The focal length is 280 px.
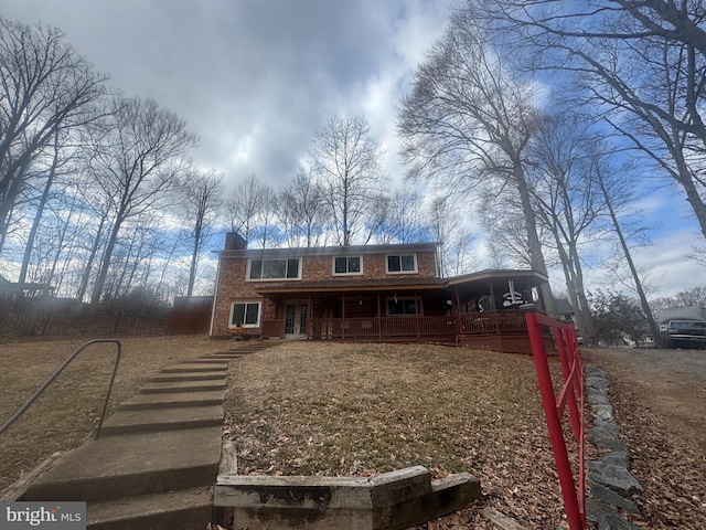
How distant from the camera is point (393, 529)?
2.59 meters

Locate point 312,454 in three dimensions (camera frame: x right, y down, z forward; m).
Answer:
(-0.49, 2.31, 3.43)

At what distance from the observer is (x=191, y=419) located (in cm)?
418

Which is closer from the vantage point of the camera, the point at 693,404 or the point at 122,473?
the point at 122,473

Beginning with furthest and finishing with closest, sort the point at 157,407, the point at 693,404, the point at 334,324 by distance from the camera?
the point at 334,324 > the point at 693,404 > the point at 157,407

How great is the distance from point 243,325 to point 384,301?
26.9 ft

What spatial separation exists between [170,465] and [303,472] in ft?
4.63

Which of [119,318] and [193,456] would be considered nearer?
[193,456]

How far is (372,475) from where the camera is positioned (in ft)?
10.0

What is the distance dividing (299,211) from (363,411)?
21775mm

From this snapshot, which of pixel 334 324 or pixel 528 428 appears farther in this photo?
pixel 334 324

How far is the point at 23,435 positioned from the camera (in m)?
3.78

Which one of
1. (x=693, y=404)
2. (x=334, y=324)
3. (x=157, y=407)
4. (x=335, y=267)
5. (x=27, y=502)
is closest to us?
(x=27, y=502)

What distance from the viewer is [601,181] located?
18.4 metres

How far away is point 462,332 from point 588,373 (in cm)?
465

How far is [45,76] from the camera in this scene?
14.2 meters

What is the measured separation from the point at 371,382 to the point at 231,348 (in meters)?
7.53

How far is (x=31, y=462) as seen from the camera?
10.5 feet

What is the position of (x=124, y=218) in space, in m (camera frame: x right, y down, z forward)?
(-16.18, -3.31, 19.88)

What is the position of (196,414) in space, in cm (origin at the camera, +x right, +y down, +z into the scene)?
(-244, 233, 439)

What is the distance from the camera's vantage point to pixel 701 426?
5.00m

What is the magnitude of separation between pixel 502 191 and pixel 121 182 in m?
25.3

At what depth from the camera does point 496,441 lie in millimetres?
4270
